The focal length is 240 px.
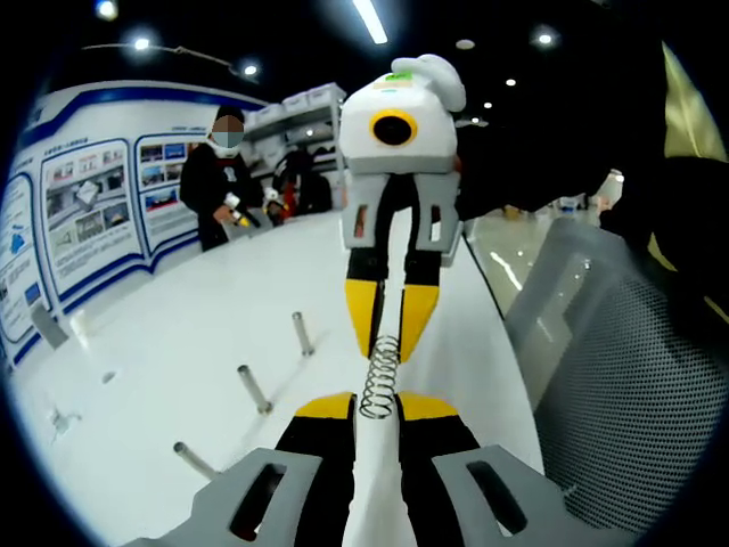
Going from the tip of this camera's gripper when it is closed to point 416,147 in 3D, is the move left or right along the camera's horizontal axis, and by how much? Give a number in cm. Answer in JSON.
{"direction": "right", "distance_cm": 2.4}

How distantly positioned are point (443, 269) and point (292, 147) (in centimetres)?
324.8

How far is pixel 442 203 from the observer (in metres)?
0.148

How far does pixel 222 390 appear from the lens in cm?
22.3

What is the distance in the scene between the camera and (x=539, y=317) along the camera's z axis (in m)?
0.247

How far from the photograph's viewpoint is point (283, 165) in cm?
211.0

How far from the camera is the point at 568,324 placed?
19.9 cm

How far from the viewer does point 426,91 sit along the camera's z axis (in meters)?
0.105

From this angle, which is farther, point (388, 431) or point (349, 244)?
point (388, 431)

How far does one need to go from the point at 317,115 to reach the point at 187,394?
8.960 ft

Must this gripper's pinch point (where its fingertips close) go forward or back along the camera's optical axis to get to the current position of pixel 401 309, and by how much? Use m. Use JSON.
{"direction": "forward", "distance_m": 0.024}

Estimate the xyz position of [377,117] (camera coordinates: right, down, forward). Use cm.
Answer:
(0.4, -8.9, 11.1)

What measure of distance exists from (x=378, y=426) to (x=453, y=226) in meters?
0.172

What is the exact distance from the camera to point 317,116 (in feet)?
7.104

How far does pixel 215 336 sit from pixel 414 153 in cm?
37.8

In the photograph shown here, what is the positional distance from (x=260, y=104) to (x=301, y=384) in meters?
3.792

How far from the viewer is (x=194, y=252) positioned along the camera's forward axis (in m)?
1.933

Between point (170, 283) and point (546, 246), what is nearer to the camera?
point (546, 246)

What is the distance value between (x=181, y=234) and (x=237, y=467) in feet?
8.264

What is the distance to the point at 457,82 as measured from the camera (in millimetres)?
107

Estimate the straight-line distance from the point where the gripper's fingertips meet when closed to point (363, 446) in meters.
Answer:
0.093

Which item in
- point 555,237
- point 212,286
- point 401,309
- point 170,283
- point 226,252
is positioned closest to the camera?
point 401,309

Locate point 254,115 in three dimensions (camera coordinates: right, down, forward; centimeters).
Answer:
(-131.1, -185.4, 203.0)

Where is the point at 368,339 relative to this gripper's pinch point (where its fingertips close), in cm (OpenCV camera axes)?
(-0.5, -2.4, 2.4)

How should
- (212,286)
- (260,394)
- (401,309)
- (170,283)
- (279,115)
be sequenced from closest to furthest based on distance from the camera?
(401,309) < (260,394) < (212,286) < (170,283) < (279,115)

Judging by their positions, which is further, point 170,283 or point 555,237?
point 170,283

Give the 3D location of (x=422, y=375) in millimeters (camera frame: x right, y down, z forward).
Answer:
(54, 100, 236)
